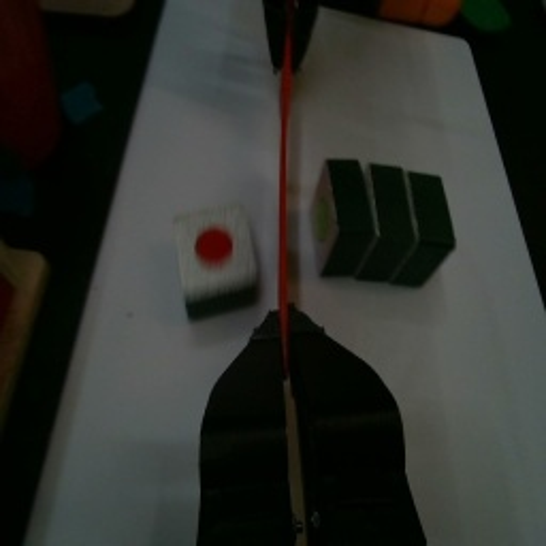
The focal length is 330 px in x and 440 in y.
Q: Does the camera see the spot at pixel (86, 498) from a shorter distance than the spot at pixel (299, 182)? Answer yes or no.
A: Yes.
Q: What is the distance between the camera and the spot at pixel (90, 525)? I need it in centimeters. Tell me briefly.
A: About 12.7 centimeters.
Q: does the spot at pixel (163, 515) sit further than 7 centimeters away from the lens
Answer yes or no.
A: Yes.
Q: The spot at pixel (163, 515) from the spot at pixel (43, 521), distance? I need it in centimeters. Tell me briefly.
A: ~4.5 centimeters
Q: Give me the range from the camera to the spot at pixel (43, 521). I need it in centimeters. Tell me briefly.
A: Roughly 12.7 centimeters from the viewpoint.
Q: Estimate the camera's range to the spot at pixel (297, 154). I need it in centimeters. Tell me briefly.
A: Around 21.7 centimeters.
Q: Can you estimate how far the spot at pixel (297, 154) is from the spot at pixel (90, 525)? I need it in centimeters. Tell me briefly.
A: That's roughly 18.2 centimeters.
